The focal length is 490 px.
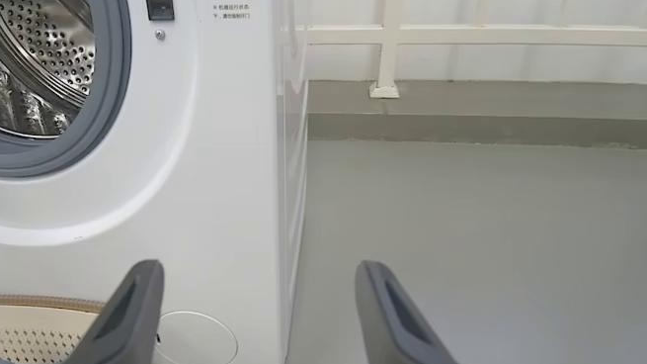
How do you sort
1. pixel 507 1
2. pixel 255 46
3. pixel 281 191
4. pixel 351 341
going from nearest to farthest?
pixel 255 46
pixel 281 191
pixel 351 341
pixel 507 1

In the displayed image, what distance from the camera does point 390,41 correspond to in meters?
1.152

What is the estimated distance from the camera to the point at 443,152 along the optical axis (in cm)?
115.0

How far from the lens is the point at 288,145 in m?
0.474

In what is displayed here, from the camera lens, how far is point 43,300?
0.514 meters

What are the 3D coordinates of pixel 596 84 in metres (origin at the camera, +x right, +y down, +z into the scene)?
(0.661, -0.238, 1.316)

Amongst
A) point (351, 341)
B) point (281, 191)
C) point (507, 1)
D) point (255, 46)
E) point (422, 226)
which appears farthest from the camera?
point (507, 1)

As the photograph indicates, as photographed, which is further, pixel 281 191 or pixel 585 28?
pixel 585 28

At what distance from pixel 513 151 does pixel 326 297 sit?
64.3cm

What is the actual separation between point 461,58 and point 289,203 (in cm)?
90.1

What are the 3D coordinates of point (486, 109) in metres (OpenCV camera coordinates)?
(0.361, -0.164, 1.183)

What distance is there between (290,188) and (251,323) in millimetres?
153

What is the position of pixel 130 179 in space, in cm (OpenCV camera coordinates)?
(-18.4, -0.3, 44.9)

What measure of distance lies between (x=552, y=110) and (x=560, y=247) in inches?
17.17

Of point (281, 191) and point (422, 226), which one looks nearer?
point (281, 191)

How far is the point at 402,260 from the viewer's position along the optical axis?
0.810 meters

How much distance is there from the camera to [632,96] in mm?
1251

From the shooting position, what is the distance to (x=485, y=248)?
0.851 m

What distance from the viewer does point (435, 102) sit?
3.977 feet

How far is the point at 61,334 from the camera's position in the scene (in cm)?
52.8

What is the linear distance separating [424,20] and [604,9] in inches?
14.61

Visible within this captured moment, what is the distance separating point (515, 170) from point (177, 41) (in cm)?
87.7
